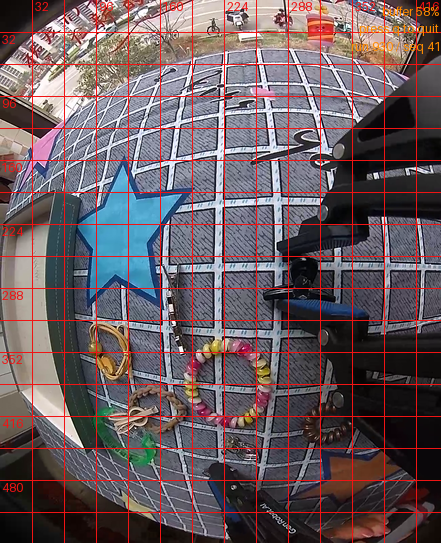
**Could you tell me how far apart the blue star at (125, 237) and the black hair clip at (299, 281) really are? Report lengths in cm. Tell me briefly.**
Around 12.1 cm.

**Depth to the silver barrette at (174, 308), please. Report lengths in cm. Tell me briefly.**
Its depth is about 12.7 cm.

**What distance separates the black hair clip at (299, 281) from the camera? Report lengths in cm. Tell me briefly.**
10.6 cm.

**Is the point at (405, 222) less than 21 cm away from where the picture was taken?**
yes

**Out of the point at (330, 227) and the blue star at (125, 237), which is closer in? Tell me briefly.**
Should be the point at (330, 227).

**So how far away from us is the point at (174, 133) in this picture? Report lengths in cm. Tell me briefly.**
Roughly 13.1 cm.

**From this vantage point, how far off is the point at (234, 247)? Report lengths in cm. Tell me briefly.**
Somewhere near 12.2 cm.

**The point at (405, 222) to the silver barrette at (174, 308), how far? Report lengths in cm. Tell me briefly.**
It's about 16.4 cm.

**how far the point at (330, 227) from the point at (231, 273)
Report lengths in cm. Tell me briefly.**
It comes to 6.4 cm.

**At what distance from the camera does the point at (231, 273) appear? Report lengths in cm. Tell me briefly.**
Estimated at 12.2 cm.

